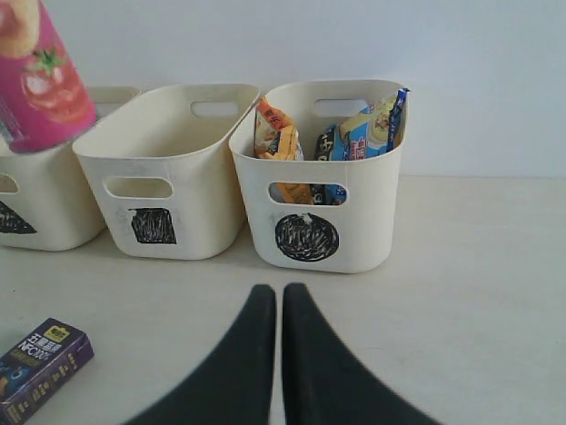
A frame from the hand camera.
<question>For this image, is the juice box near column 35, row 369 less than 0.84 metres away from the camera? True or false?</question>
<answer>true</answer>
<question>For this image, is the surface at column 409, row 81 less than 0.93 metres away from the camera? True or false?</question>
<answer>true</answer>
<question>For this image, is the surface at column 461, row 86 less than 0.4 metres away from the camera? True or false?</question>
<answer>false</answer>
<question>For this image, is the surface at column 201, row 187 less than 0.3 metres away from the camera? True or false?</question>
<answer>false</answer>
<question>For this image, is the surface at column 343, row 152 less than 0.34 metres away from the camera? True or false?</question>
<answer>false</answer>
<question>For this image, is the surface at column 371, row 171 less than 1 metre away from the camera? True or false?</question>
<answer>true</answer>
